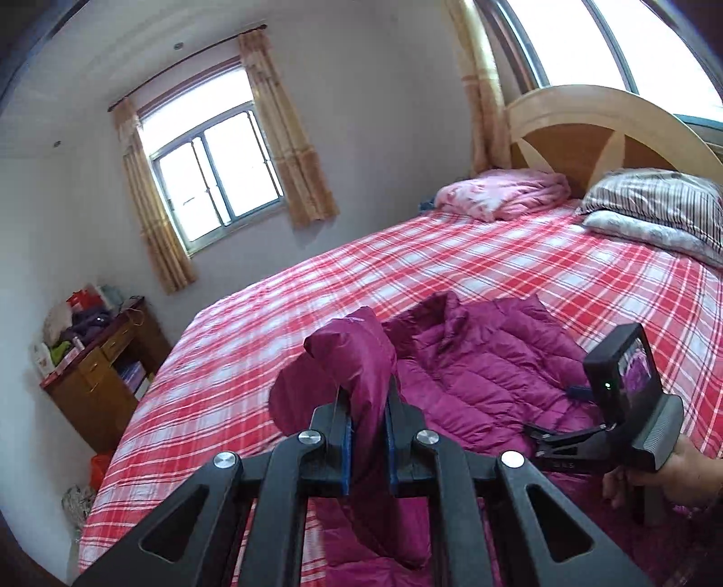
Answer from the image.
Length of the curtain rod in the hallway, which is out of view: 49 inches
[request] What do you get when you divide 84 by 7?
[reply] Dividing 84 by 7 gives 12.
[request] Depth order question: does the spot at (432,152) come after the jacket @ (488,361) going away from the camera?
[reply] yes
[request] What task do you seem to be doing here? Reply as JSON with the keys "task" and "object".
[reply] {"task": "handling or folding clothing", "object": "purple quilted jacket"}
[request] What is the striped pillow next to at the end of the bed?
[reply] The striped pillow is next to the curved wooden headboard, on top of another pillow.
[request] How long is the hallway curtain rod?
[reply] 49 inches
[request] Depth to the spot at (234,316), please.
[reply] about 1.03m
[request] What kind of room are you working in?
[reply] You are working in a bedroom with windows and curtains.
[request] Compute the depth of the spot at (223,125) in camera coordinates.
[reply] about 1.73m
